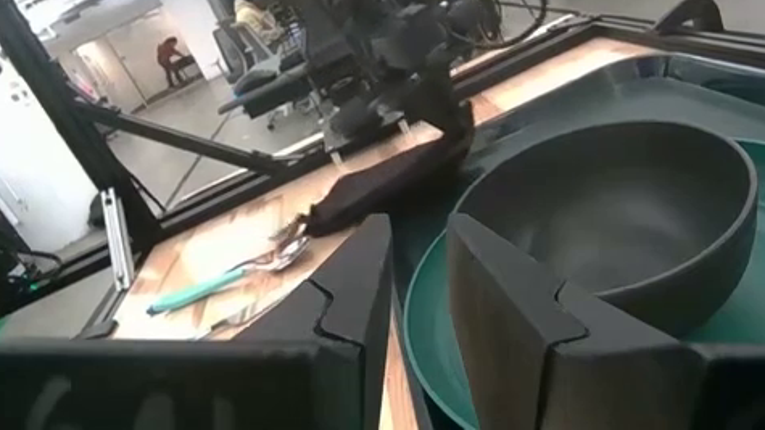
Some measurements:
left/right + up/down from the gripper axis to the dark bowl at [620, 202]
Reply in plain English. The sideways and vertical offset from the gripper's axis to the dark bowl at [620, 202] is 147 mm to the right and 93 mm down.
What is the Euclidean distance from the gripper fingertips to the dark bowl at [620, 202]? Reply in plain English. The straight-line distance between the gripper tips and the dark bowl at [620, 202] is 261 mm.
